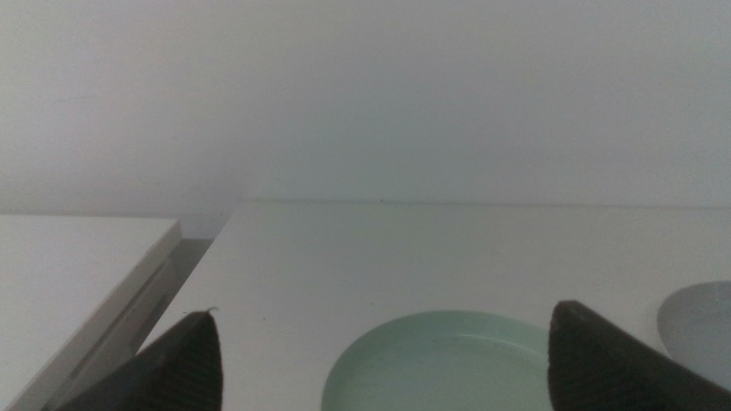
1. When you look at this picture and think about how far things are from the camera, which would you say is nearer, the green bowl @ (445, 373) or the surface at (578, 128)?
The green bowl @ (445, 373)
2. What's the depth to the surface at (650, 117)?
587 mm
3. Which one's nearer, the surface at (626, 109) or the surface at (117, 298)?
The surface at (117, 298)
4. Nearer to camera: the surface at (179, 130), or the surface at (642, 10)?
The surface at (642, 10)
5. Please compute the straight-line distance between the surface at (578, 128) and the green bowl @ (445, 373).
347 mm
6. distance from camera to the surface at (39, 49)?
595 mm
